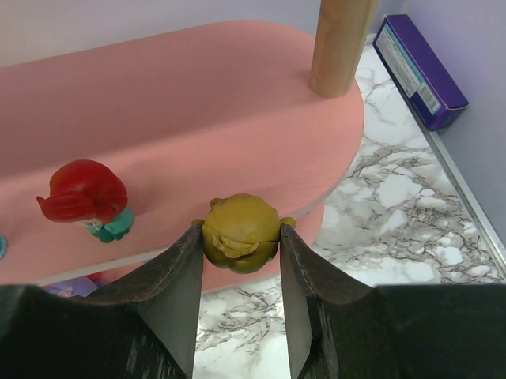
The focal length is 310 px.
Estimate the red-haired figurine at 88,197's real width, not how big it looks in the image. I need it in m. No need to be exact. The real-world width of the red-haired figurine at 88,197 is close to 0.03 m.
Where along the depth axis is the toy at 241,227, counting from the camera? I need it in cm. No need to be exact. Measured from the camera, the toy at 241,227 is 13 cm away.
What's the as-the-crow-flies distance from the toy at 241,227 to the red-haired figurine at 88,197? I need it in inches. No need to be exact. Measured in 3D, the distance from the toy at 241,227 to the red-haired figurine at 88,197 is 3 in.
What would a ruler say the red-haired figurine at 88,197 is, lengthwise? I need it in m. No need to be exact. The real-world length of the red-haired figurine at 88,197 comes to approximately 0.05 m.
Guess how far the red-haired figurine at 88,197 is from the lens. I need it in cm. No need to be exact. In this image, the depth of the red-haired figurine at 88,197 is roughly 14 cm.
